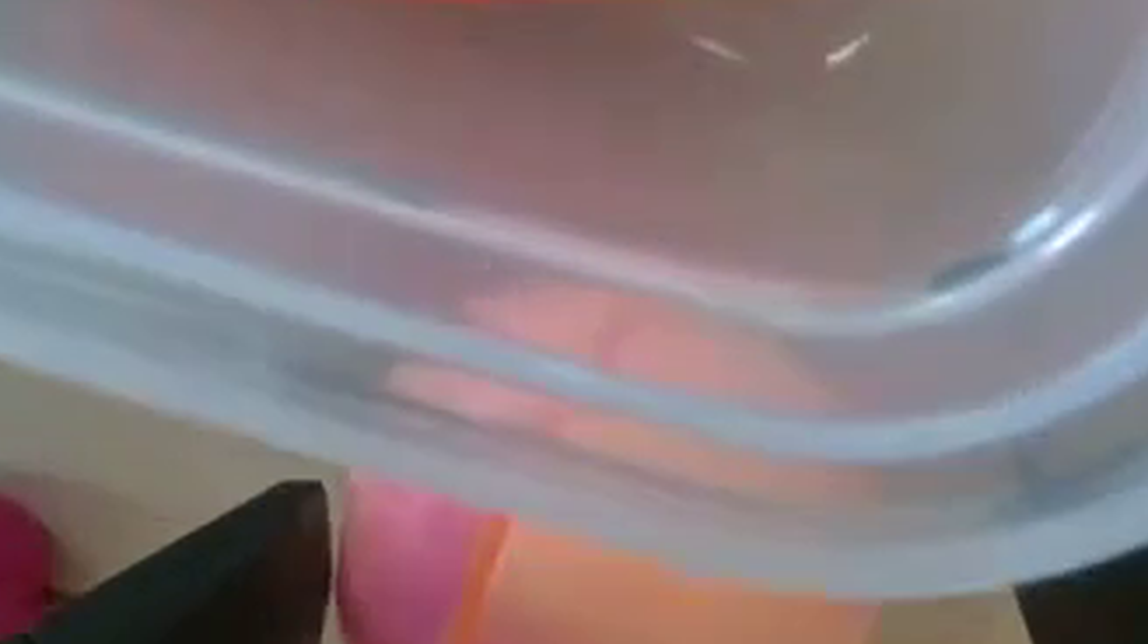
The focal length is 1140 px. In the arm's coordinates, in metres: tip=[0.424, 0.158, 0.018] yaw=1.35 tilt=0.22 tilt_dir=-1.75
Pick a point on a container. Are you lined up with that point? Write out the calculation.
Container: pixel (855, 271)
Spot straight below the gripper: (706, 531)
Offset right in the image ≈ 0.012 m
Offset up in the image ≈ 0.020 m
Image right, in the arm's axes = (cos(yaw), sin(yaw)) = (cos(1.35), sin(1.35)) = (0.219, 0.976)
Image up, in the arm's axes = (-sin(yaw), cos(yaw)) = (-0.976, 0.219)
Move = offset right × image right + offset up × image up = 0.012 × (0.219, 0.976) + 0.020 × (-0.976, 0.219) = (-0.017, 0.016) m
New position = tip + move = (0.424, 0.158) + (-0.017, 0.016) = (0.407, 0.174) m
Distance to move = √((-0.017)² + 0.016²) = 0.023 m
Lined up (within 0.02 m)? 0.023 ≥ 0.02, so no
